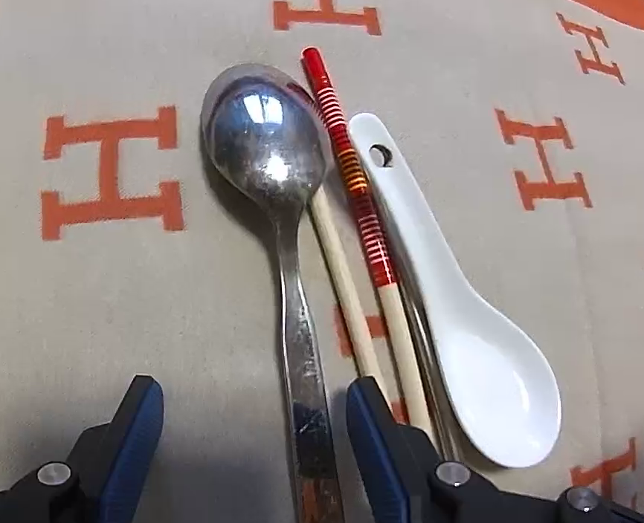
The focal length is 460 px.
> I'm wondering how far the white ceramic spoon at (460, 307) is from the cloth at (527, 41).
156 millimeters
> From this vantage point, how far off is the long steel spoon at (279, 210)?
134 millimeters
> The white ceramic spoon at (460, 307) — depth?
142 millimeters
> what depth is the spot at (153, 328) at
125 millimeters
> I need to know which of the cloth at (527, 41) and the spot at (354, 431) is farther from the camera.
the cloth at (527, 41)
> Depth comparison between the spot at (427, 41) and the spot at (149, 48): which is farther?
the spot at (427, 41)
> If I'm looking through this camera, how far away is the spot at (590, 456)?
154 millimeters
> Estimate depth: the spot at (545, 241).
170 millimeters
